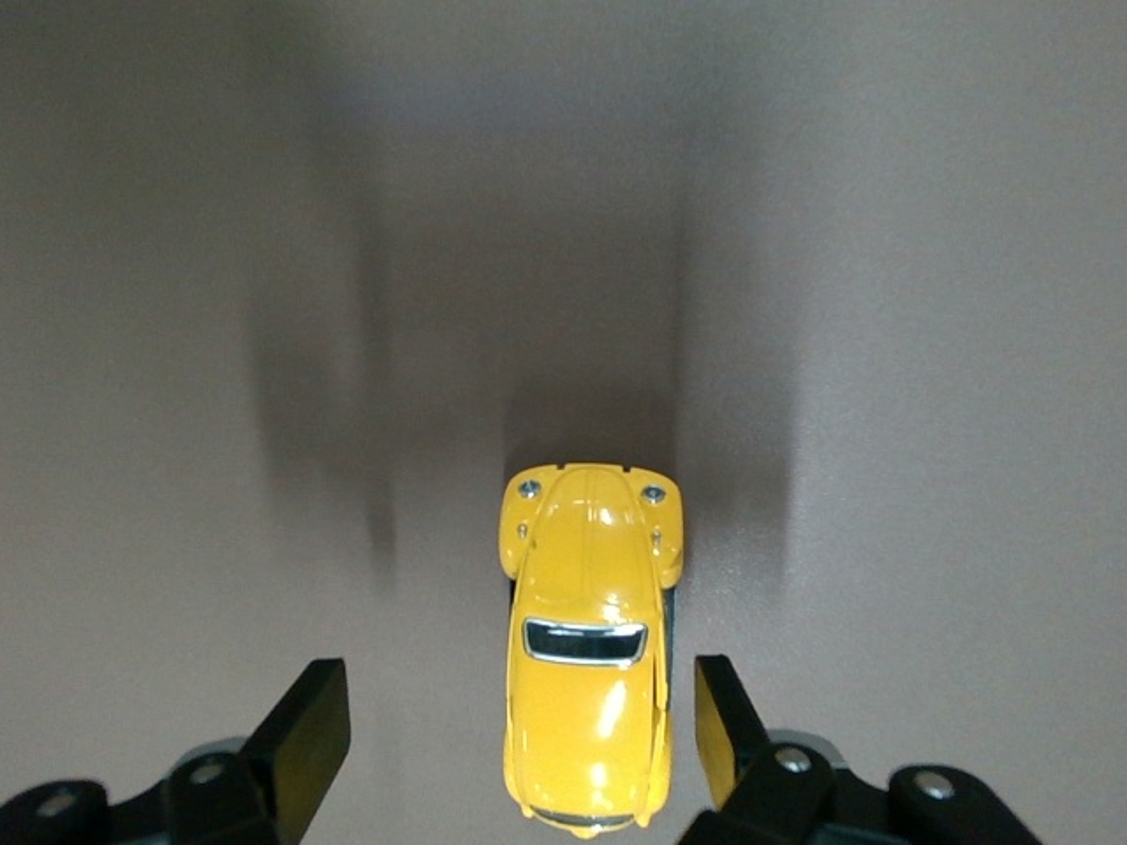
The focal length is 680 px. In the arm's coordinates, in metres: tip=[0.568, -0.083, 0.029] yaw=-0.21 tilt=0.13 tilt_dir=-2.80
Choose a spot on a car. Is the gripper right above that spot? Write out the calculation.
Car: pixel (590, 678)
Spot straight below the gripper: (522, 673)
Error right in the picture: about 0.018 m
Error up in the picture: about 0.004 m
Picture right, in the arm's axes = (cos(yaw), sin(yaw)) = (cos(-0.21), sin(-0.21)) = (0.978, -0.208)
Picture up, in the arm's axes = (-sin(yaw), cos(yaw)) = (0.208, 0.978)
Move = error right * picture right + error up * picture up = 0.018 * (0.978, -0.208) + 0.004 * (0.208, 0.978) = (0.018, 0.000) m
Target = tip + move = (0.568, -0.083) + (0.018, 0.000) = (0.586, -0.083) m
Length of the move = sqrt(0.018^2 + 0.000^2) = 0.018 m
Lined up (within 0.02 m)? 0.018 < 0.02, so yes
